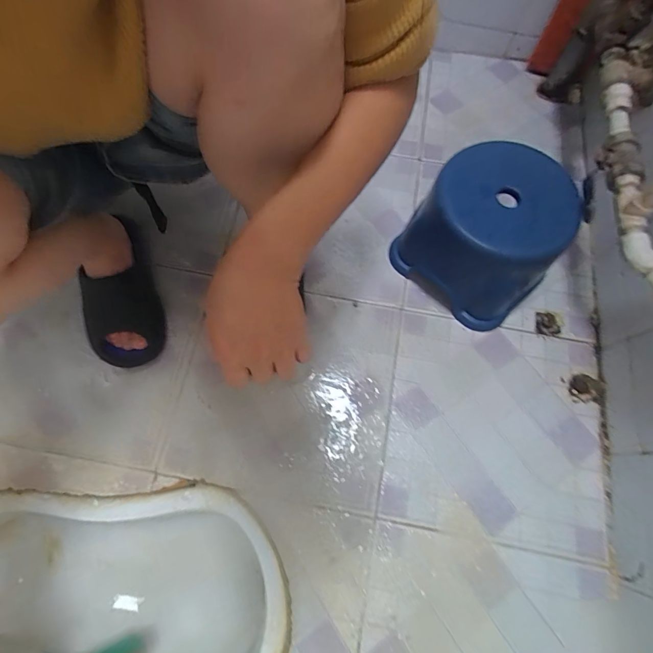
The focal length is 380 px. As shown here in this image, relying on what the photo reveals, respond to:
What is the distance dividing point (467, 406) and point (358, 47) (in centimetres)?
44.0

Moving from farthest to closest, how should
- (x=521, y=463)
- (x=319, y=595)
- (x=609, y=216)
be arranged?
(x=609, y=216), (x=521, y=463), (x=319, y=595)

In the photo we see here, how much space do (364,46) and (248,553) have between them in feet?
2.401

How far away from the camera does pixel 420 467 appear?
507 mm

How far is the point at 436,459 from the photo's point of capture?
20.05 inches

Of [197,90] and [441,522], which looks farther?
[441,522]

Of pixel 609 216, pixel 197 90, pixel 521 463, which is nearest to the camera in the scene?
pixel 197 90

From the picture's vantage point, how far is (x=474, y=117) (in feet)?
2.383

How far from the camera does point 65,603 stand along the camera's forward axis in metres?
0.538

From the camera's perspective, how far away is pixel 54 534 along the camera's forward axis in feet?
1.918

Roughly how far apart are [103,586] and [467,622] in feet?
1.683

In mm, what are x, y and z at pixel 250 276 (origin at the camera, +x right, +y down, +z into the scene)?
(-55, -36, 272)

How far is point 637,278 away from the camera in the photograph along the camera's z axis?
18.11 inches

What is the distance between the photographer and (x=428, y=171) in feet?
2.185

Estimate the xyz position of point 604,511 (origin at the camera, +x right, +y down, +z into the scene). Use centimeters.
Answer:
(35.6, 23.7, 48.6)

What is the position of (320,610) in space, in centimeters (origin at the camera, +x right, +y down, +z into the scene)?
(-0.7, 33.9, 45.2)

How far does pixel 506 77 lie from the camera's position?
73.9cm

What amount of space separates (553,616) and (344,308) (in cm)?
46.2

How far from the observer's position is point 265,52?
0.669ft

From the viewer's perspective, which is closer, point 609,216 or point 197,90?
point 197,90

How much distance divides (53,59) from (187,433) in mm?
435

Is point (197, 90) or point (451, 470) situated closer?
point (197, 90)

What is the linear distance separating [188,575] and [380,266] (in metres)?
0.597
